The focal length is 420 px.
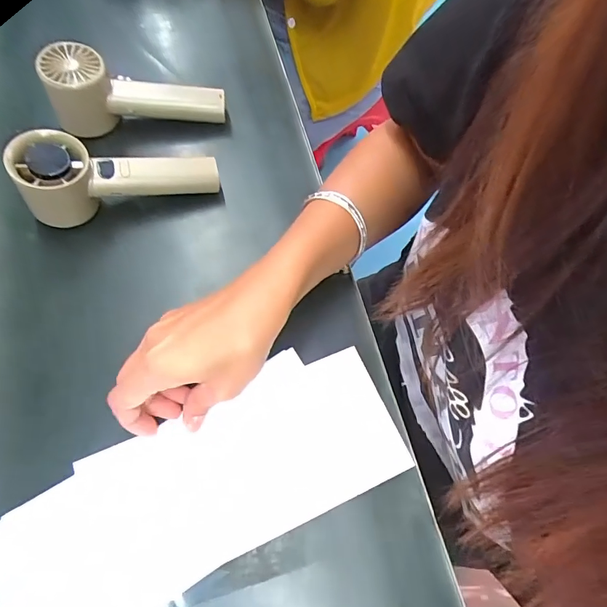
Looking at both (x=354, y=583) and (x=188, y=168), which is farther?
(x=188, y=168)

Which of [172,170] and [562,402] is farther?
[172,170]

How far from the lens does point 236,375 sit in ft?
0.88

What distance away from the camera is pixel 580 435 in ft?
0.61

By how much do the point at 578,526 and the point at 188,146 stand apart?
1.391ft

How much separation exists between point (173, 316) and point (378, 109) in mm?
709

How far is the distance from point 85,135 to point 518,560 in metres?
0.47

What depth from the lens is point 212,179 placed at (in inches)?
15.02

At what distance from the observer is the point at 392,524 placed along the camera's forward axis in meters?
0.30

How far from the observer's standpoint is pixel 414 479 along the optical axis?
0.31 metres

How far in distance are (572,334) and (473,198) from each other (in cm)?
7.7

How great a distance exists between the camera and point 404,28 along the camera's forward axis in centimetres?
73.6

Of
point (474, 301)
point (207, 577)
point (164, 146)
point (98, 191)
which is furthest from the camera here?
point (164, 146)

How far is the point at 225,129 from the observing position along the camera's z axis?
0.42 metres

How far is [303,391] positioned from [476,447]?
0.440ft

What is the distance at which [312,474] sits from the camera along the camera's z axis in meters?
0.31

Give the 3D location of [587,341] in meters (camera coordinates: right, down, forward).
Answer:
(0.120, 0.016, 0.178)

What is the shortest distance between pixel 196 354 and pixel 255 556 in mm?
148

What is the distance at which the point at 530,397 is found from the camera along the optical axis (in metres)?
0.21

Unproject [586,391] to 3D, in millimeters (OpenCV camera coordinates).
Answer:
(122, 38, 182)

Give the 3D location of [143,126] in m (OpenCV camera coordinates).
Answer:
(-0.156, -0.172, 0.410)

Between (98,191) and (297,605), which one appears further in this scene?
(98,191)

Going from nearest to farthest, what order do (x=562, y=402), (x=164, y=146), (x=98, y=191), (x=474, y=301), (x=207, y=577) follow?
(x=562, y=402) < (x=474, y=301) < (x=207, y=577) < (x=98, y=191) < (x=164, y=146)
